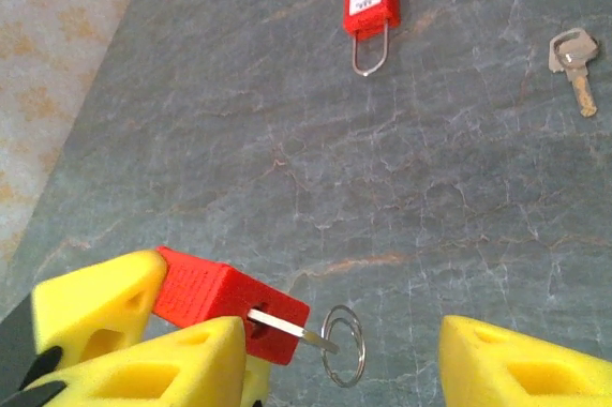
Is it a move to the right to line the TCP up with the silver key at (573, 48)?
yes
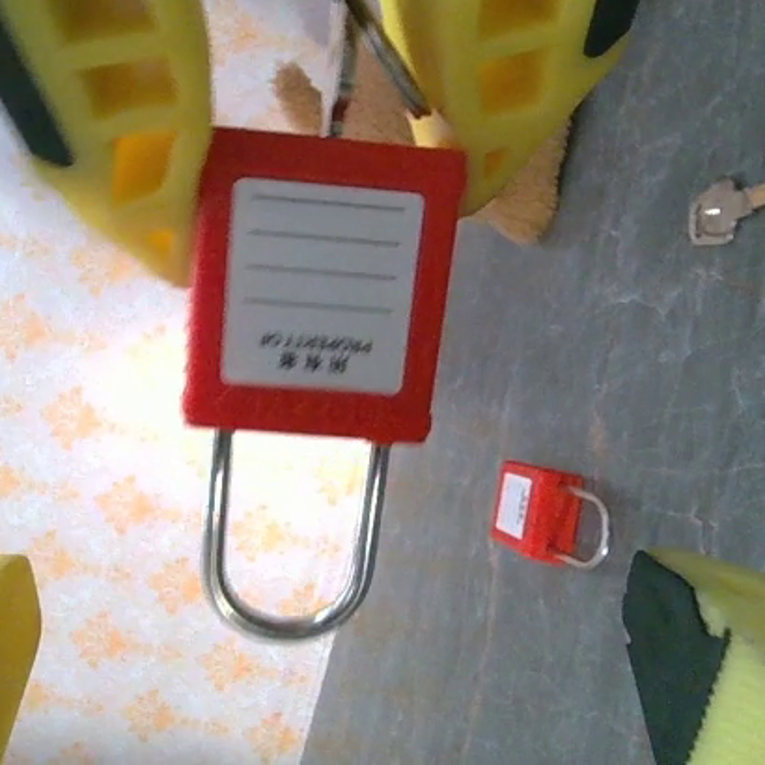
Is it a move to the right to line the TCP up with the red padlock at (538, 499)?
yes
